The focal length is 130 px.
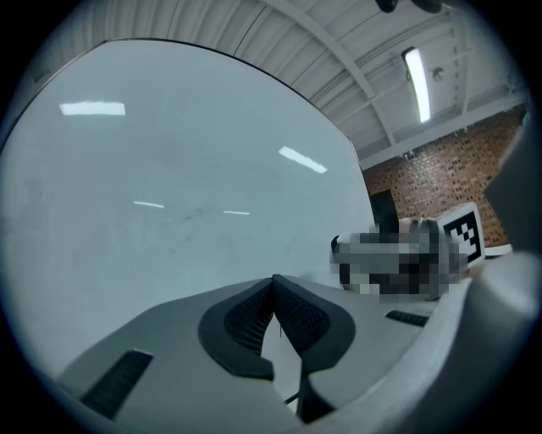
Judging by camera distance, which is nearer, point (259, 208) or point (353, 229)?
point (259, 208)

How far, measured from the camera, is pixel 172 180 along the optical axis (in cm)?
10.9

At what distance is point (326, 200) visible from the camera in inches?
10.10

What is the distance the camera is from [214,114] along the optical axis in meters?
0.15

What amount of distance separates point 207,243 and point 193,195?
52 millimetres

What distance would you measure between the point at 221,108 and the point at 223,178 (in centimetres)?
13.0

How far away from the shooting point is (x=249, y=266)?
13.6 centimetres

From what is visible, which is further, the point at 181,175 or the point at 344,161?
the point at 344,161

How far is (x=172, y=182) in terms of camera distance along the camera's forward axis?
0.11 meters

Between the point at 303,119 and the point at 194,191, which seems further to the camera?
the point at 303,119

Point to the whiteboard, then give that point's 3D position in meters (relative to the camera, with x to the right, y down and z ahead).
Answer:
[170, 178], at (-0.103, -0.039, 0.108)

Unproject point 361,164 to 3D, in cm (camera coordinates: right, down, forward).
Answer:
(183.0, -105.6, 218.8)

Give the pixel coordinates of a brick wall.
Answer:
(431, 181)

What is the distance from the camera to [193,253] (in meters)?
0.11

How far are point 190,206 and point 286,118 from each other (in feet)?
0.94

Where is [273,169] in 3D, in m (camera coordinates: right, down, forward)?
(0.003, -0.072, 0.189)

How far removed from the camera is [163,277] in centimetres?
8.7

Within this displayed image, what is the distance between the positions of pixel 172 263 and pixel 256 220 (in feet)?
0.33

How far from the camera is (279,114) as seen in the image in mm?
242
